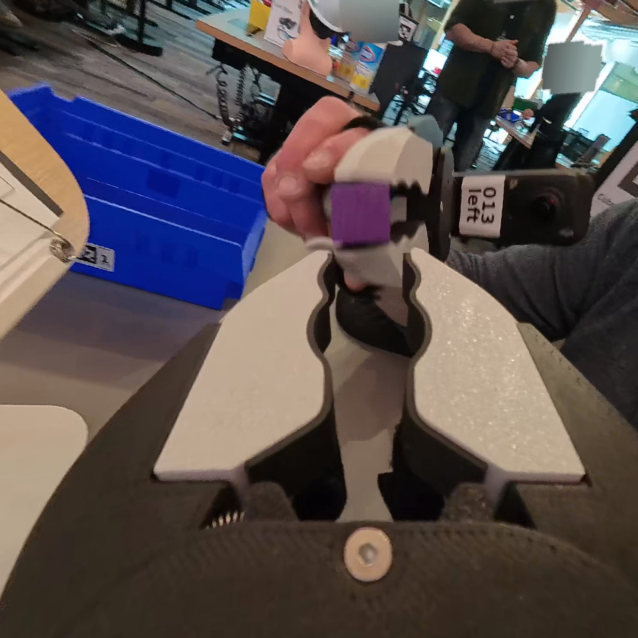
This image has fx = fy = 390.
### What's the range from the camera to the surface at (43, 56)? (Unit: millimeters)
2599 mm

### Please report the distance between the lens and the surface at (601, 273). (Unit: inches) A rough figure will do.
14 in

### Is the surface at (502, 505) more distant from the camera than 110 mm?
no

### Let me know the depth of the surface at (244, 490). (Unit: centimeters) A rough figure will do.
7 cm

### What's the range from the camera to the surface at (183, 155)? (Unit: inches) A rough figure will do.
21 in

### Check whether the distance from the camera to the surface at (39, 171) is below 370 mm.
yes

